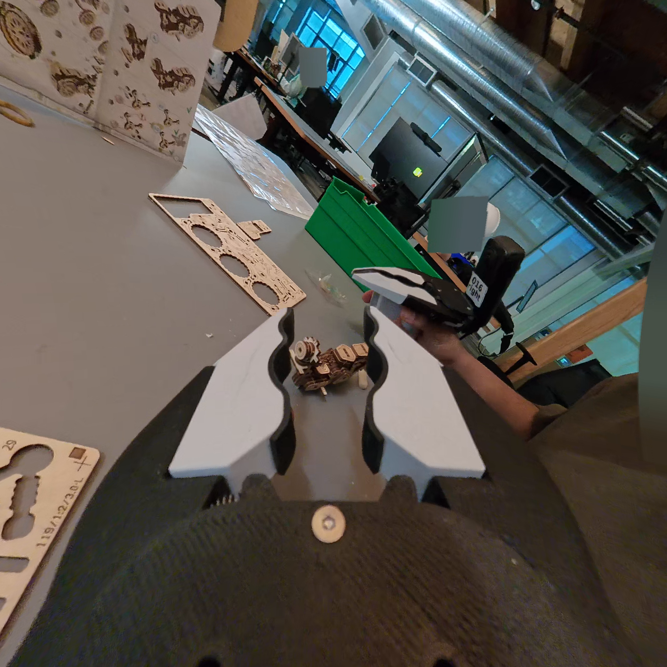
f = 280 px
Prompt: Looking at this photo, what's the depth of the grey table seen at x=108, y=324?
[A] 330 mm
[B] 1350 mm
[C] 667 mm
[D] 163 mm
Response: [D] 163 mm

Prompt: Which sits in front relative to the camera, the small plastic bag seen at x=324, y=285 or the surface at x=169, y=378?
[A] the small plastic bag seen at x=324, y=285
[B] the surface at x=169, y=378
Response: [B] the surface at x=169, y=378

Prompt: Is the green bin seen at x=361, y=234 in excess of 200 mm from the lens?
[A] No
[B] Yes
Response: [B] Yes

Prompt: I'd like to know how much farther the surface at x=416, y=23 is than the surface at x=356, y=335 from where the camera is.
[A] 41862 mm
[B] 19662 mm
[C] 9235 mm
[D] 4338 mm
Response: [D] 4338 mm

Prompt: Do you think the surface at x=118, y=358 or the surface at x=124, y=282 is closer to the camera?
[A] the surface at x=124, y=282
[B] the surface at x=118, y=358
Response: [B] the surface at x=118, y=358

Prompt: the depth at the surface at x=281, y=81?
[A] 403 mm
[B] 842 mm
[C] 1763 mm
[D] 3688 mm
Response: [D] 3688 mm

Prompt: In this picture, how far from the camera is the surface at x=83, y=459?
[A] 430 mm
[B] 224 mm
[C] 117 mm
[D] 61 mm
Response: [C] 117 mm

